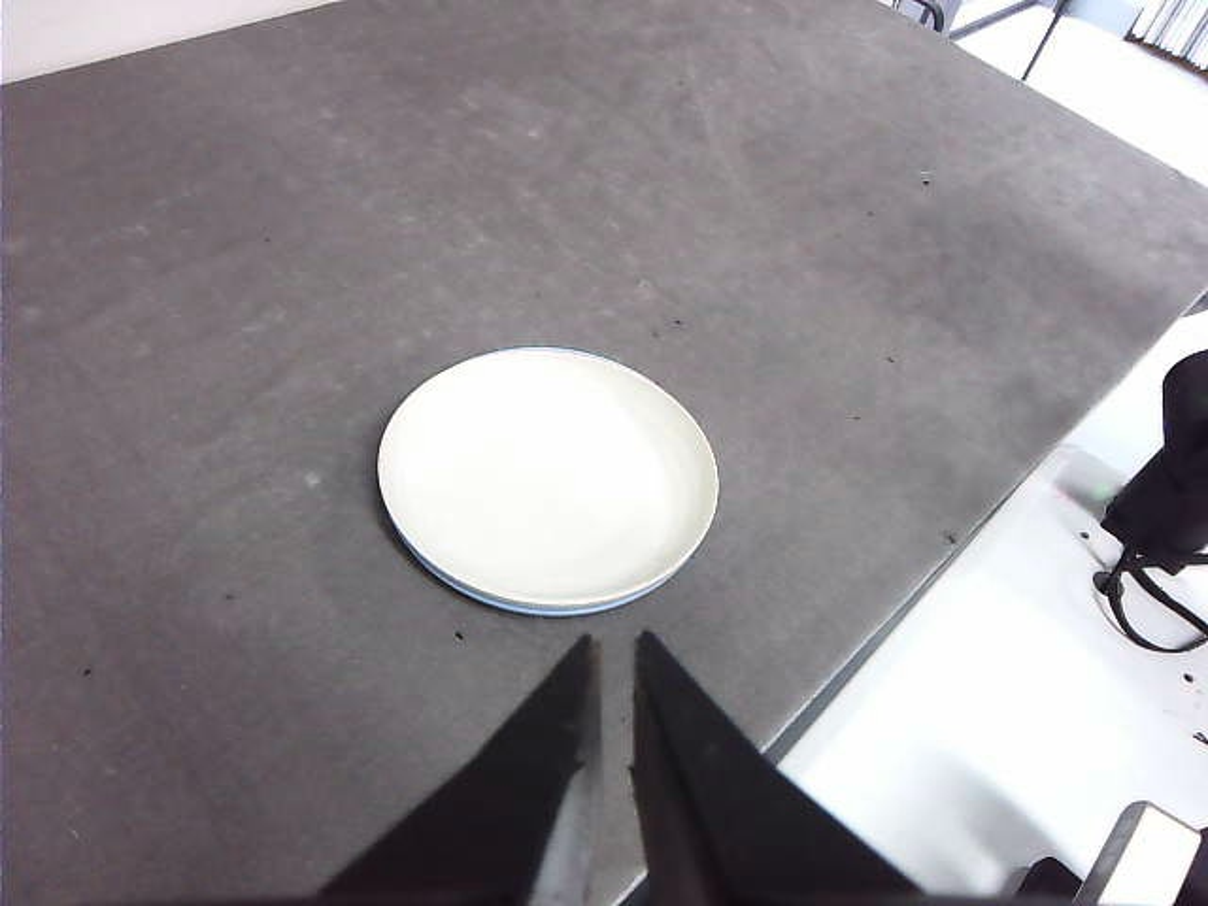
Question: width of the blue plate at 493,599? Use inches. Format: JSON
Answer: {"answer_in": 8.2}

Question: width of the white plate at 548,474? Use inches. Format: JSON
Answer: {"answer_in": 8.2}

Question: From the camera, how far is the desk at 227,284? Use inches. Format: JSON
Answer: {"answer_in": 23.8}

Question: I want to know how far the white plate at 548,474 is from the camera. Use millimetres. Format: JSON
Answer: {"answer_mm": 537}

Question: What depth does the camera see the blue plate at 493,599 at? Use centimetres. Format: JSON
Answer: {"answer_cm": 48.0}

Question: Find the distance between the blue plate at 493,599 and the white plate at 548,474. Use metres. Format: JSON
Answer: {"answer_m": 0.093}

